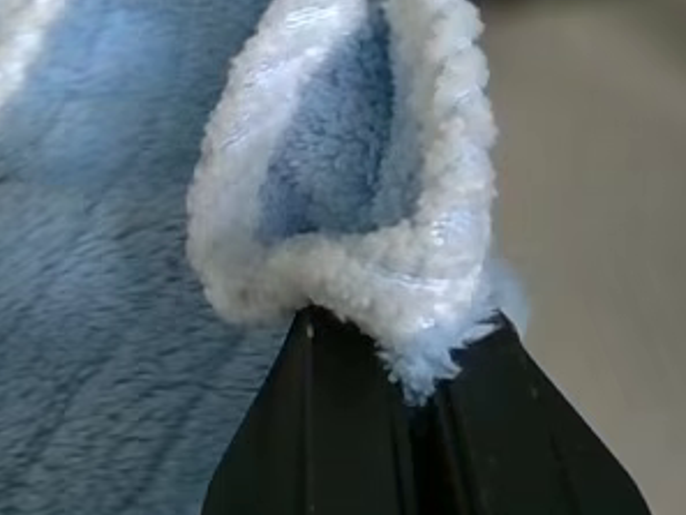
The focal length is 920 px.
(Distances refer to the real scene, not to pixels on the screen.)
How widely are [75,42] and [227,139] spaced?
39 mm

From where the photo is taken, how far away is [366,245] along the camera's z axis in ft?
0.251

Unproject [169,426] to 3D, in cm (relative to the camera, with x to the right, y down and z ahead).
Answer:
(-1.9, 1.9, 10.0)

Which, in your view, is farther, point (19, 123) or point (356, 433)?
point (19, 123)

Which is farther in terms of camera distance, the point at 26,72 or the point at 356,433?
the point at 26,72

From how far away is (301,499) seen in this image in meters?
0.063

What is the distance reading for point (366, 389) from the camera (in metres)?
0.069

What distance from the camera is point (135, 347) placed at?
0.343 feet

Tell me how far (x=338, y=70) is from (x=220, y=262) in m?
0.025

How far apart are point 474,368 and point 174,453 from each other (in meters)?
0.041

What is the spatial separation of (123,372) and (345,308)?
3.9 centimetres

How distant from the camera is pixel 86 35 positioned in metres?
0.118

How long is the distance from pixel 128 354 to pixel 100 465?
0.042ft

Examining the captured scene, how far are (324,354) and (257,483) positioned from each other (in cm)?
1.1

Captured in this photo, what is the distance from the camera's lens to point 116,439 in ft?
0.327

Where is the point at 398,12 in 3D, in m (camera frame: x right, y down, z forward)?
(0.006, -0.025, 0.094)

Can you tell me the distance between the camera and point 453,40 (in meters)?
0.088

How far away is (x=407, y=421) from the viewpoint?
0.231 feet

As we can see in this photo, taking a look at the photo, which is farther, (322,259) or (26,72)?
(26,72)

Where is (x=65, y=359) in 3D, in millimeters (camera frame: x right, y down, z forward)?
(-32, 12, 104)

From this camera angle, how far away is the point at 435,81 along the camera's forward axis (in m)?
0.086
